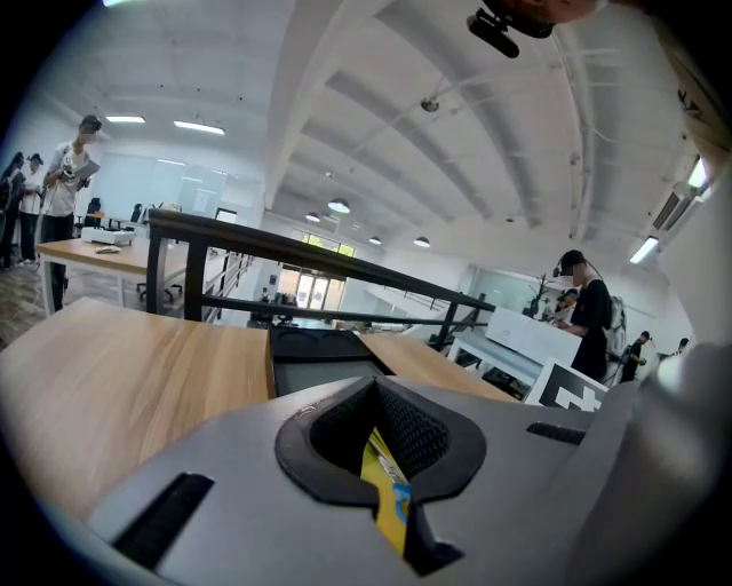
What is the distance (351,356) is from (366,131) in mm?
4048

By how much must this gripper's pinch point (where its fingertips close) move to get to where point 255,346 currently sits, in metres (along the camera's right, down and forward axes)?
(-0.275, 0.074, 0.242)

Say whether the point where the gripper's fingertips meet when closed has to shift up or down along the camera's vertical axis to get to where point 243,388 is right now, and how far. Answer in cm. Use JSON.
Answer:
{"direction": "down", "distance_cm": 10.6}

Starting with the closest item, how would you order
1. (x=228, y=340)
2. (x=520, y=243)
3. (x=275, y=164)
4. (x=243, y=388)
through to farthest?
1. (x=243, y=388)
2. (x=228, y=340)
3. (x=275, y=164)
4. (x=520, y=243)

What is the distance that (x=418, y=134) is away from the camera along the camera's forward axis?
8.157 feet

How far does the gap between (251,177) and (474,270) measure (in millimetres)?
7420

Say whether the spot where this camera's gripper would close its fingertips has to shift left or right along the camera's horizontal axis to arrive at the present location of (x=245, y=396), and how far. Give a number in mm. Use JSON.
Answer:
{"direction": "left", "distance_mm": 205}

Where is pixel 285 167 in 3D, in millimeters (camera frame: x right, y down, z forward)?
(-2475, -3639, 4132)

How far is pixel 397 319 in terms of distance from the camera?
88.5 centimetres

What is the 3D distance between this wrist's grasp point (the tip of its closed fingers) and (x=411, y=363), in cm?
44.9

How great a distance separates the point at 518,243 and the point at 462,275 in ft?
6.37

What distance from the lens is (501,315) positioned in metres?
1.06

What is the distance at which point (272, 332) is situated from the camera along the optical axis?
0.30 m

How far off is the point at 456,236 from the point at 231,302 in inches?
239.73

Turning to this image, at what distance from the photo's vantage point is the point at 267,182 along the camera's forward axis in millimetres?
2980

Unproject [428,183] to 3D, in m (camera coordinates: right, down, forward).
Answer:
(1.531, -2.848, 3.997)

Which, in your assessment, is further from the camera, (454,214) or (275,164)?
(454,214)

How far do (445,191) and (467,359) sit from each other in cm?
430.1

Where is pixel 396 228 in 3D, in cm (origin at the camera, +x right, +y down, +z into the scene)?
(110.5, -267.6, 698.8)

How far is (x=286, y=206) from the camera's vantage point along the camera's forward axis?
5578 millimetres

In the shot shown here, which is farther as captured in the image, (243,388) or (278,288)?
(278,288)

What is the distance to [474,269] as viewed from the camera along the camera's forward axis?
5541mm

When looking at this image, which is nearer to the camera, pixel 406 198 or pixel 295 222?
pixel 406 198

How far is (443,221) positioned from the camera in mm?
5541

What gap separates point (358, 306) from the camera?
7.14 metres

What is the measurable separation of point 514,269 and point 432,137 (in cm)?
387.3

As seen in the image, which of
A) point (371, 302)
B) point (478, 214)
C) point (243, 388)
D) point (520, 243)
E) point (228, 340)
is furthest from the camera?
point (371, 302)
